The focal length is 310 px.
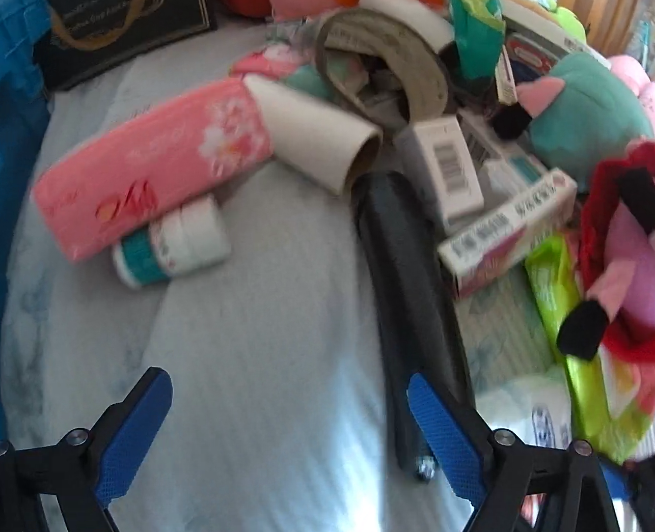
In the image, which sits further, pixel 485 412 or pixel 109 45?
pixel 109 45

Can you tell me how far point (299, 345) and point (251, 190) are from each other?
0.105 meters

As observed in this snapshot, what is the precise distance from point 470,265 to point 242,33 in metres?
0.416

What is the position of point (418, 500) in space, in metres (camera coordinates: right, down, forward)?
(0.051, 0.117, 0.122)

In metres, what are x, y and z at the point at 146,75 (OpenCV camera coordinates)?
(-0.210, -0.239, 0.284)

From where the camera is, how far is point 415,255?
148 millimetres

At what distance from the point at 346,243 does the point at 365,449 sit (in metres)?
0.114

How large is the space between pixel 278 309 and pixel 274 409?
0.052 meters

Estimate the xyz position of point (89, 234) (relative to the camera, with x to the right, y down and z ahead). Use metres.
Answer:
(-0.106, -0.016, 0.112)

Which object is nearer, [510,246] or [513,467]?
[513,467]

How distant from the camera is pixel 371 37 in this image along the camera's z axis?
157mm

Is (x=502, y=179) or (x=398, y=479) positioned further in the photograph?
(x=502, y=179)

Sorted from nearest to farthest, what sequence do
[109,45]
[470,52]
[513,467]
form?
[513,467]
[470,52]
[109,45]

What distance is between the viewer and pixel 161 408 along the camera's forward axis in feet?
0.285

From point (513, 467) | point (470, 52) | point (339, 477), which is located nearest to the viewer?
point (513, 467)

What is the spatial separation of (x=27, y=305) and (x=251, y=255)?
175 mm

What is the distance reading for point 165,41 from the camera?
11.94 inches

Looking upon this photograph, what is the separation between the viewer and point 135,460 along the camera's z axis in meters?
0.064

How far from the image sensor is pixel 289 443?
0.436ft

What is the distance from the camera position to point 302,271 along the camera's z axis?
6.90 inches

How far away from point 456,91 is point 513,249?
0.115 meters

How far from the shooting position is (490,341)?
0.166 metres

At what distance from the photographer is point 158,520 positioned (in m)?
0.101
